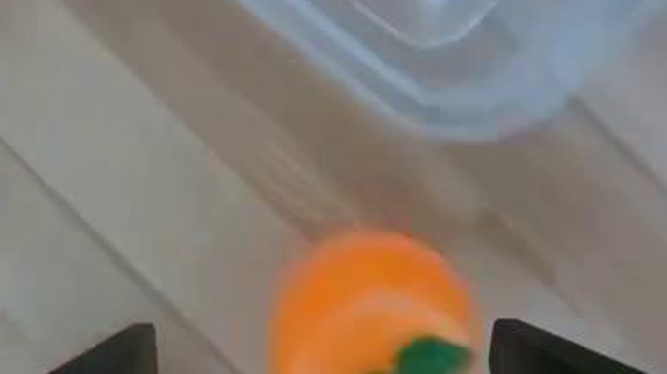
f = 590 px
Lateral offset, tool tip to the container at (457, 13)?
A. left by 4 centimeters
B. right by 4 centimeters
B
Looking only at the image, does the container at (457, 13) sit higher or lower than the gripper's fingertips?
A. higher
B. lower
A
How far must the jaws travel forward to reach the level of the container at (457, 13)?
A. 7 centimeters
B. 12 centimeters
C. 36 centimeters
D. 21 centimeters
A
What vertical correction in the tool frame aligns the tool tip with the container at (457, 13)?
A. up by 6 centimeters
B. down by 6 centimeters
A
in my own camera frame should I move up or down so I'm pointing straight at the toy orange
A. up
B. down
B
